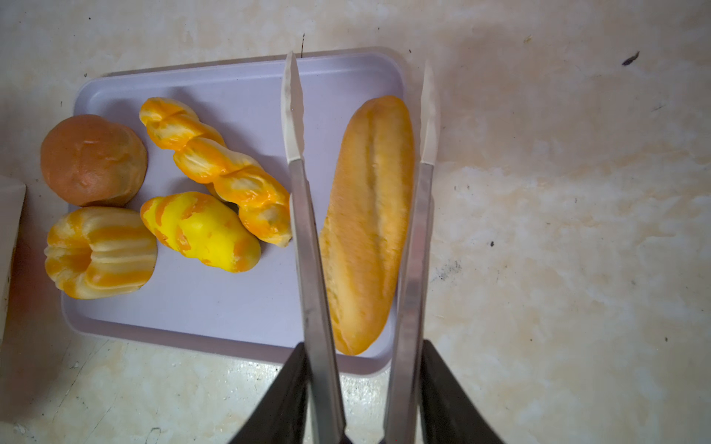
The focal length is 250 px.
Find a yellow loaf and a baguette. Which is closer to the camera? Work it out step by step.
Yellow loaf: pixel (200, 230), depth ≈ 21.8 cm
Baguette: pixel (369, 223), depth ≈ 17.8 cm
Comparison: 17.8 < 21.8
Closer: baguette
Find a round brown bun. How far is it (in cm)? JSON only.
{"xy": [92, 159], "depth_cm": 23.8}
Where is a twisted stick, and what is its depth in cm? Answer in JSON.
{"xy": [215, 165], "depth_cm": 22.7}
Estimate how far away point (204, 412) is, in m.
0.260
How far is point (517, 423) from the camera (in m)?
0.205
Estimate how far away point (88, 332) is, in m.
0.278
